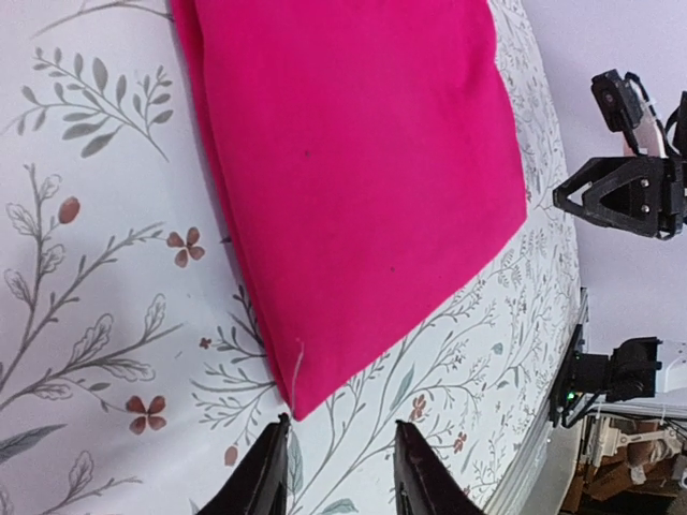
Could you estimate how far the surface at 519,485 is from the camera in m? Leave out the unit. 0.339
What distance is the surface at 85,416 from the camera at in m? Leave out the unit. 0.081
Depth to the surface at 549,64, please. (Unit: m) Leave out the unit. 0.507
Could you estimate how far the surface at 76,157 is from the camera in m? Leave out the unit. 0.084
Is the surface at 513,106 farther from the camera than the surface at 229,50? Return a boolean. True
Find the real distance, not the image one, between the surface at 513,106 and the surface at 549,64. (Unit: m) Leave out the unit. 0.307
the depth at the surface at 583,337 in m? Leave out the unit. 0.587
